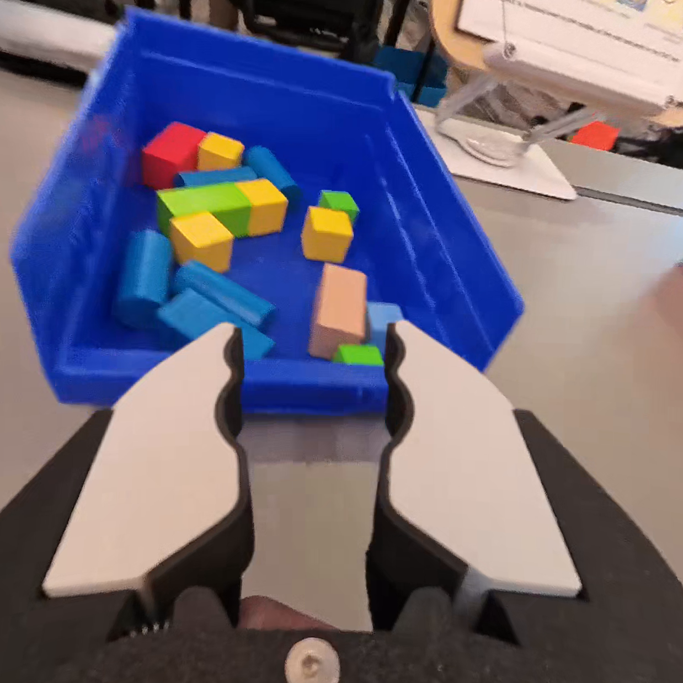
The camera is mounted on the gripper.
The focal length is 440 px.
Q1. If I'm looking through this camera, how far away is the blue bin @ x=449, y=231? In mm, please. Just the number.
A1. 278

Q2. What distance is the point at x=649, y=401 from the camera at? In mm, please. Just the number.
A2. 362

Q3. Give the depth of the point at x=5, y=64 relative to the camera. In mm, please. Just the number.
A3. 417

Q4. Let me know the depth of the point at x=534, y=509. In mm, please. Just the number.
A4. 72

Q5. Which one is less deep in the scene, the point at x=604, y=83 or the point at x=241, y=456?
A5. point at x=241, y=456

